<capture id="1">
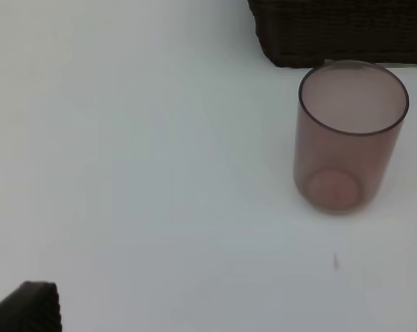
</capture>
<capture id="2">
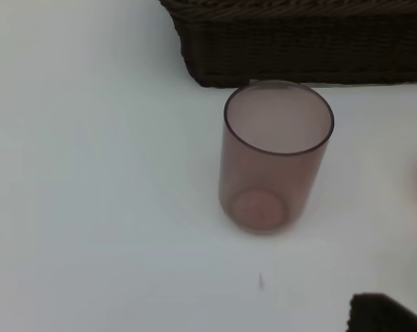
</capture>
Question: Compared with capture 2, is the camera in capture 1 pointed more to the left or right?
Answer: left

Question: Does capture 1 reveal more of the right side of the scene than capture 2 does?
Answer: no

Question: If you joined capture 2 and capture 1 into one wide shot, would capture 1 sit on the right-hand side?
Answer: no

